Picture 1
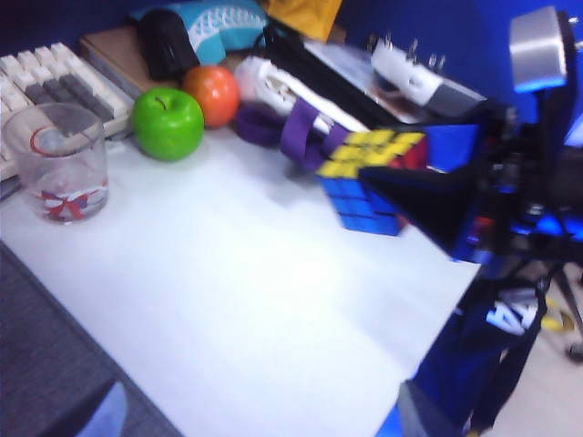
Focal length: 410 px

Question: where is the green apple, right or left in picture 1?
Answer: left

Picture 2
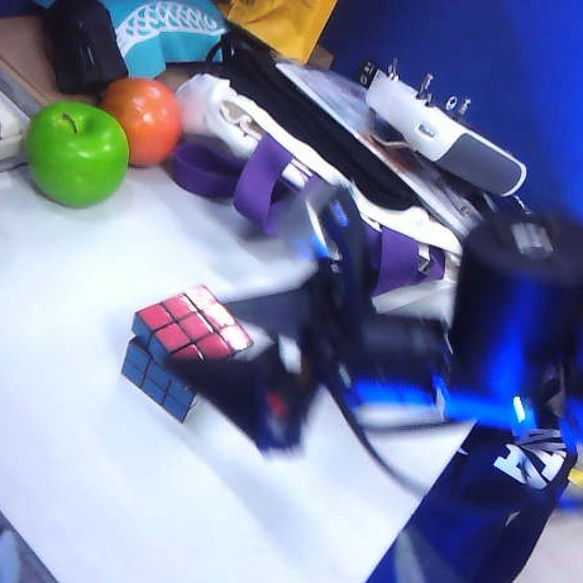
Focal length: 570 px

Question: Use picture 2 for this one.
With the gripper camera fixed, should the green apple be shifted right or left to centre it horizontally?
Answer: right

